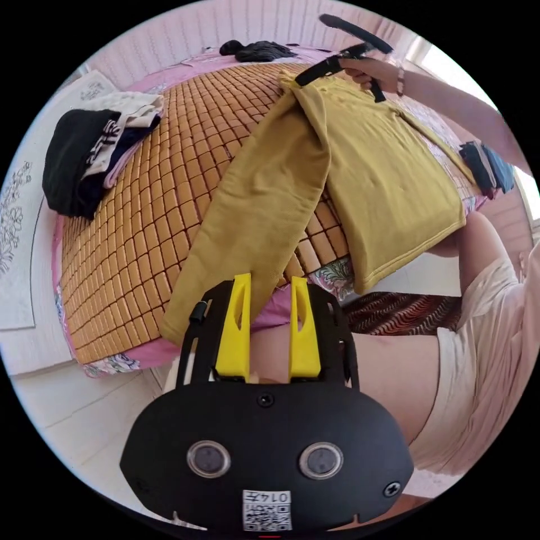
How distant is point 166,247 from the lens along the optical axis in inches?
8.04

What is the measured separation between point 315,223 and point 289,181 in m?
0.076

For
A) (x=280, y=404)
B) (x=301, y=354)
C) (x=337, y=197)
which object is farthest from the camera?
(x=337, y=197)

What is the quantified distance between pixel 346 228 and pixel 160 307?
11.50 inches

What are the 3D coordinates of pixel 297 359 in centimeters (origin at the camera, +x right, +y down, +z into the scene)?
(1.2, 3.8, 6.6)

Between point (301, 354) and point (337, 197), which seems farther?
point (337, 197)

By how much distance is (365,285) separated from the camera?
7.87 inches

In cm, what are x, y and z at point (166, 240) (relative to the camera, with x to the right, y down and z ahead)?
(-16.1, -5.3, 20.6)

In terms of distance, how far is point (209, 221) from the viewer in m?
0.207

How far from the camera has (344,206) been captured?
20.1 cm

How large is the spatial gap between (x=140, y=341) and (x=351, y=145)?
1.667 ft

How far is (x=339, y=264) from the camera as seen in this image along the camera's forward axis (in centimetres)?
20.9

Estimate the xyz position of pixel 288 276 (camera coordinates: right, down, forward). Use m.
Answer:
(0.020, 0.001, 0.200)

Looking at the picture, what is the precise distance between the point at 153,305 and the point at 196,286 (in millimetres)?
84

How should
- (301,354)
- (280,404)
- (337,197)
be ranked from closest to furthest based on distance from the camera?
(280,404)
(301,354)
(337,197)

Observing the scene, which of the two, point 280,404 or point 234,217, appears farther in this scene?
point 234,217

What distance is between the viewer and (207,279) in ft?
0.659

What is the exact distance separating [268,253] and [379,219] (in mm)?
180

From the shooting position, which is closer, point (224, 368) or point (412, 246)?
point (224, 368)

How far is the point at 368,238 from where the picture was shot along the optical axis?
198 mm

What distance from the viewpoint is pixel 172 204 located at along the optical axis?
208mm

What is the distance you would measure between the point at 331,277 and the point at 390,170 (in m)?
0.250

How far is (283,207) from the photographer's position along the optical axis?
0.206 meters
